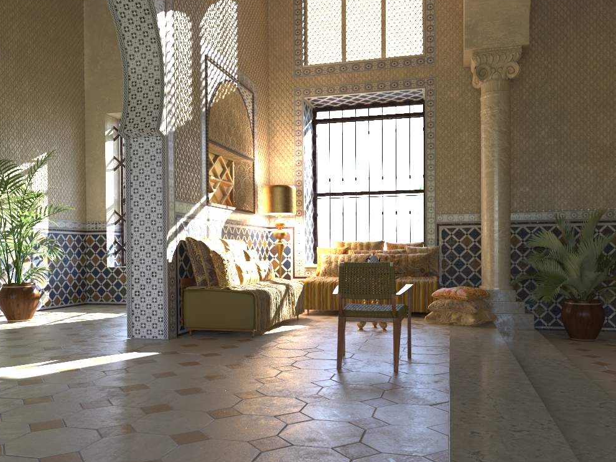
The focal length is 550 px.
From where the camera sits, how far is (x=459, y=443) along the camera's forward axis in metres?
3.71

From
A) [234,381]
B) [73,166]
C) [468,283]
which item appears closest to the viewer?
[234,381]

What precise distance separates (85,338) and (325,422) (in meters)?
5.66

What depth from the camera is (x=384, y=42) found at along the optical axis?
13.0 metres

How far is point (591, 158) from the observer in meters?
11.5

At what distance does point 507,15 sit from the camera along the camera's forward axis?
10964 mm

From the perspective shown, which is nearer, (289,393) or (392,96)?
(289,393)

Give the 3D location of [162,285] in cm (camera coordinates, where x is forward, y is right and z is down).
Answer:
(838, -222, 83)

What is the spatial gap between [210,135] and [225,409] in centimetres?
647

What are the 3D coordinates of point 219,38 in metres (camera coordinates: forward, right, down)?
(10.63, -1.66, -3.63)

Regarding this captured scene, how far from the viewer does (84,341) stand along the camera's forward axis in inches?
325

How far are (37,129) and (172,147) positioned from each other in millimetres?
6048

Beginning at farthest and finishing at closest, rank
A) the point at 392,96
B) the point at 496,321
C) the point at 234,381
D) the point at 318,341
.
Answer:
the point at 392,96 → the point at 496,321 → the point at 318,341 → the point at 234,381

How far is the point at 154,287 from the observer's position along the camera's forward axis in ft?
27.6

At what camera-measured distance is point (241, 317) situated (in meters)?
8.44

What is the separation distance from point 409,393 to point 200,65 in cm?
701

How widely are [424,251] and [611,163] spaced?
13.8ft

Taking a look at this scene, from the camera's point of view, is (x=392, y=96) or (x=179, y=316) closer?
(x=179, y=316)

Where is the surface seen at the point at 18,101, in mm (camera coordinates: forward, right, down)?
(12444, -6428, -2869)

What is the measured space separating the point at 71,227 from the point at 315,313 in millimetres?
6764

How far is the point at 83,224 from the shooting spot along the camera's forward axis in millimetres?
14407

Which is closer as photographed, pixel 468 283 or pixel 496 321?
pixel 496 321

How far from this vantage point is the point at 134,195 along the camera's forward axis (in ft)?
28.1
